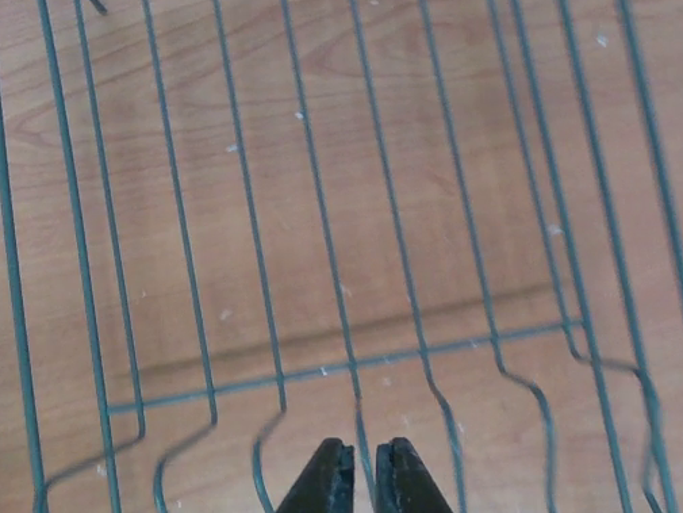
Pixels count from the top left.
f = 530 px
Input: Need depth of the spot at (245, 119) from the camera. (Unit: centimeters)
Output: 25.8 centimeters, roughly.
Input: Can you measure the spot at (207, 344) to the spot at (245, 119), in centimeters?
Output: ~10.8 centimeters
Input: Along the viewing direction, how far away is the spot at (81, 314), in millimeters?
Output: Somewhere near 247 millimeters.
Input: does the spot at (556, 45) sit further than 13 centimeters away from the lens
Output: Yes.
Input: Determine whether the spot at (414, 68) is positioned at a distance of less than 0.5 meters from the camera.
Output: Yes.
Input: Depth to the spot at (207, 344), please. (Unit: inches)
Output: Depth: 9.6 inches.
